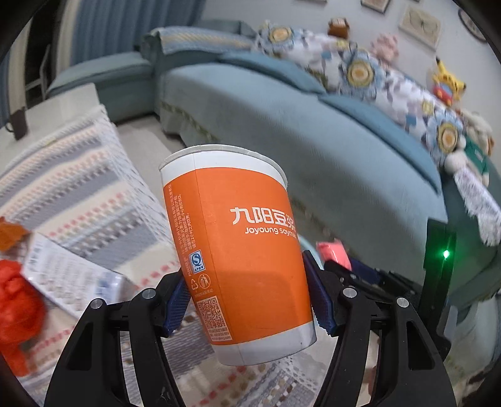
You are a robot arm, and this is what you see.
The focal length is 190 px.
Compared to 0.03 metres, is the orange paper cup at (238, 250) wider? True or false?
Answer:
True.
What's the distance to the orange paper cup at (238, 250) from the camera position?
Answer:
About 8.5 centimetres.
